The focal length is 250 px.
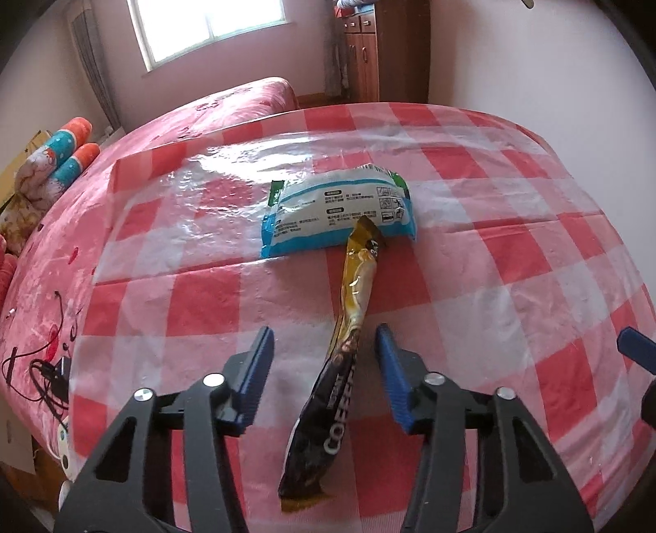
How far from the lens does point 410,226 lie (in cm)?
14.6

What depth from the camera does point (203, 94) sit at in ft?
5.738

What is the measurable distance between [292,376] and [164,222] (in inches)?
7.57

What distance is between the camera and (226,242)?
18.0 centimetres

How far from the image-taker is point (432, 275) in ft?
0.476

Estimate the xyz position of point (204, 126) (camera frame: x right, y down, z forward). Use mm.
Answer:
(-389, -460, 657)

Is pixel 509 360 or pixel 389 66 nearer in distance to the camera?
pixel 509 360

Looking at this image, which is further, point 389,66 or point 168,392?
point 389,66

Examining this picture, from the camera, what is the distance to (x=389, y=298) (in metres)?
0.140

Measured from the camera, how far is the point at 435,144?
0.231 metres

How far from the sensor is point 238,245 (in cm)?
17.7

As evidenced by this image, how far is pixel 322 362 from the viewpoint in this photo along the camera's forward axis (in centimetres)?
12.4

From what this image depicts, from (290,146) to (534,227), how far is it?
255 millimetres

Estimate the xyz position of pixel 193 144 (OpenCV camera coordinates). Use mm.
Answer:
(-181, -171, 284)

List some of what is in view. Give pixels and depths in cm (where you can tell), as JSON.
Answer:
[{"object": "red-and-white checked table cover", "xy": [512, 295], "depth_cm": 12.9}, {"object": "wooden cabinet", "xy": [381, 53]}, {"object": "pink bed", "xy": [53, 262]}, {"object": "window", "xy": [209, 29]}]

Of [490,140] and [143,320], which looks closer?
[143,320]

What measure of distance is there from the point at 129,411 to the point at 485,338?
16.6 cm

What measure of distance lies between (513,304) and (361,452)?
0.410 ft
